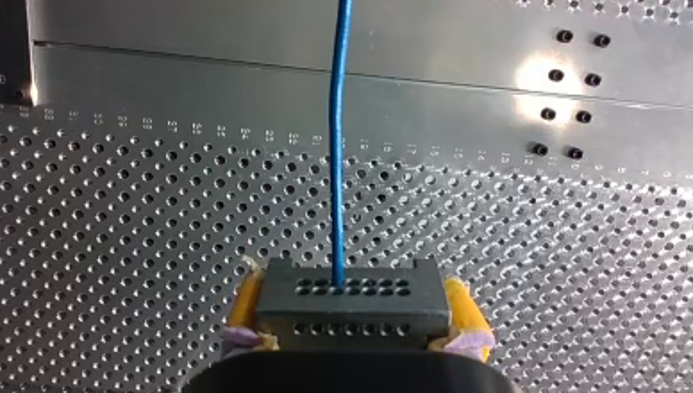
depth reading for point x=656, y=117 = 44.6 cm
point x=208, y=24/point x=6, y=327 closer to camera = point x=208, y=24
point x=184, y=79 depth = 43.5 cm
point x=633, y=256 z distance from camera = 48.3 cm
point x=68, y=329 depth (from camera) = 49.7 cm
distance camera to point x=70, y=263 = 47.8 cm
